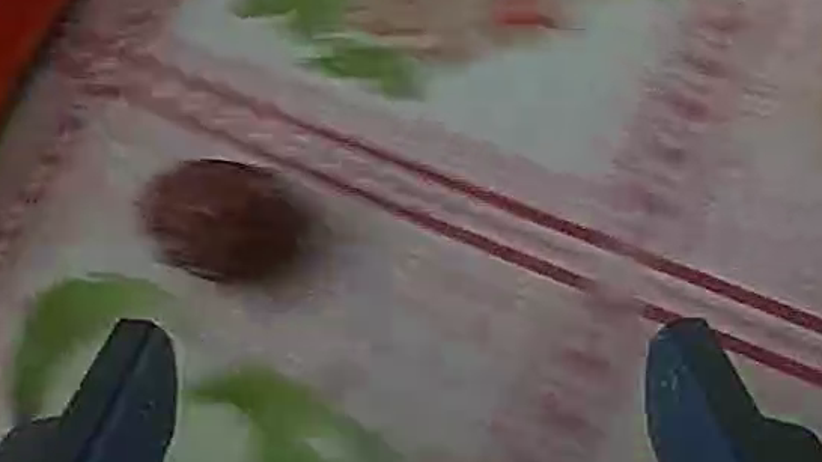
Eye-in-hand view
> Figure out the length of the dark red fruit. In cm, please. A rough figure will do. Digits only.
3
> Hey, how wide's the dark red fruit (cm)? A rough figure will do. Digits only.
2
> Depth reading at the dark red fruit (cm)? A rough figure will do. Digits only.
16
